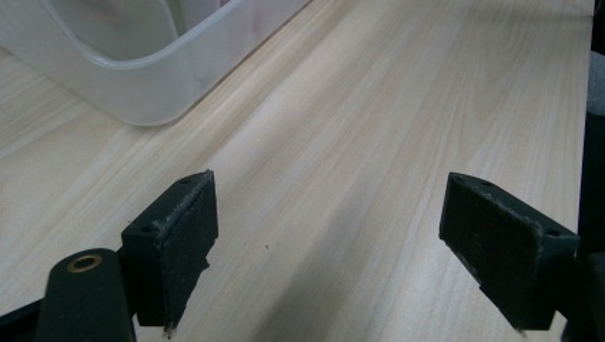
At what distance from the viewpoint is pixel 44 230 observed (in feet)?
0.431

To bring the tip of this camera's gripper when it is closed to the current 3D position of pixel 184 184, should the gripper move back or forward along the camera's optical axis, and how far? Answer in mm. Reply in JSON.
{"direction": "back", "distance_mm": 30}

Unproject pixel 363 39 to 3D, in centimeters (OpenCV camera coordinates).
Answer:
(4.4, -9.6, 22.4)

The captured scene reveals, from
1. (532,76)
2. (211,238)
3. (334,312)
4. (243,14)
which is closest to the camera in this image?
(211,238)

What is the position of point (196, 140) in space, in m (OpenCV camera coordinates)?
(-0.056, -0.016, 0.163)

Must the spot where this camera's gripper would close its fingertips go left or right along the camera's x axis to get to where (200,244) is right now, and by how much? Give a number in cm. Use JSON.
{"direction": "left", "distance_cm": 3.6}

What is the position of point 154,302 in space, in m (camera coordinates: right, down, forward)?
(-0.030, 0.027, 0.063)

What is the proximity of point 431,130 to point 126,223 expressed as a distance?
173 millimetres

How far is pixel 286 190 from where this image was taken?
15.7 centimetres

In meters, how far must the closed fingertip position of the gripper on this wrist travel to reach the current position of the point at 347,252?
0.046

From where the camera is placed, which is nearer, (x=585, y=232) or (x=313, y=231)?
(x=313, y=231)

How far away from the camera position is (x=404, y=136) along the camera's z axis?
0.185 metres

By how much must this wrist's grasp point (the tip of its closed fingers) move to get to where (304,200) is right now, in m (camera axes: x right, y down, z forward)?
(-0.009, 0.007, 0.042)

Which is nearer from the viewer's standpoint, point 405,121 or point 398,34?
point 405,121

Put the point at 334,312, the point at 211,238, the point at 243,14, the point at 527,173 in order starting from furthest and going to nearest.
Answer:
1. the point at 527,173
2. the point at 243,14
3. the point at 334,312
4. the point at 211,238

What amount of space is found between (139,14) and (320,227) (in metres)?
0.140

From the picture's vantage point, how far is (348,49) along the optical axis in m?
0.216

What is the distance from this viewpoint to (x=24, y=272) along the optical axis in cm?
12.3

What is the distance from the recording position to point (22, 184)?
0.456ft

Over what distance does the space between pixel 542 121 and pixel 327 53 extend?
15.3cm

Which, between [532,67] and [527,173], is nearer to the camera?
[527,173]

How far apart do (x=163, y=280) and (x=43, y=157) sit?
13.1 cm

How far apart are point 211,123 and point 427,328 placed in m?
0.145

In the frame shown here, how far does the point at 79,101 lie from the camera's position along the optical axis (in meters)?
0.164

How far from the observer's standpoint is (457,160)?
0.596 ft

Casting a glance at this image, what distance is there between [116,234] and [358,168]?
0.397ft

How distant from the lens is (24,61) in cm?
16.8
